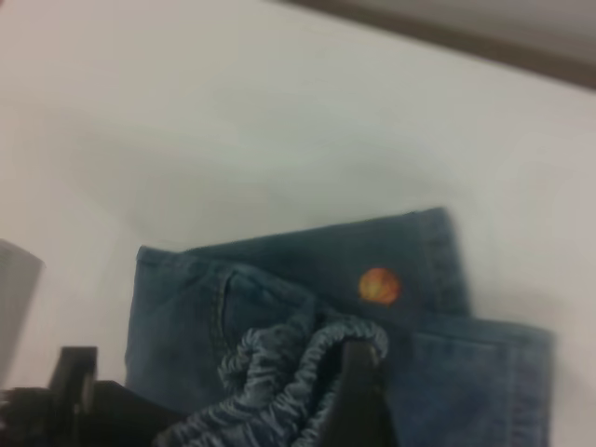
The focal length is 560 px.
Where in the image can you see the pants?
(466, 372)

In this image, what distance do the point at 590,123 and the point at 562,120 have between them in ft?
0.050

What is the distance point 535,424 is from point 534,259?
0.091 meters

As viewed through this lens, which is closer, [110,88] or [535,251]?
[535,251]

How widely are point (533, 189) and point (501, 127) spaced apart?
0.043 meters

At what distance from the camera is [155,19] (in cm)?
52.0

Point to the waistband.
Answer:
(299, 372)

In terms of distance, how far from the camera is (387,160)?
1.261 feet

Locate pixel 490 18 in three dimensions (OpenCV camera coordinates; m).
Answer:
(0.135, -0.144, 0.391)

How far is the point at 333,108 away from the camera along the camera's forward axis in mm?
412

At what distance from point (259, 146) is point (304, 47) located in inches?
3.30

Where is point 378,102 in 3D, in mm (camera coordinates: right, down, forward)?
(60, -88, 396)

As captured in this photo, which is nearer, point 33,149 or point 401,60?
point 401,60

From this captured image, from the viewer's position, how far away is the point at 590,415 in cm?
30.2

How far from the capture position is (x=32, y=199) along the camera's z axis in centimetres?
54.5

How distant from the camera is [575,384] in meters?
0.306

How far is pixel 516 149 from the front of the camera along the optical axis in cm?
34.7

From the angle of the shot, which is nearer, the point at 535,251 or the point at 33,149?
the point at 535,251

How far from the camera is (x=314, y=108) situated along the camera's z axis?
0.420 m
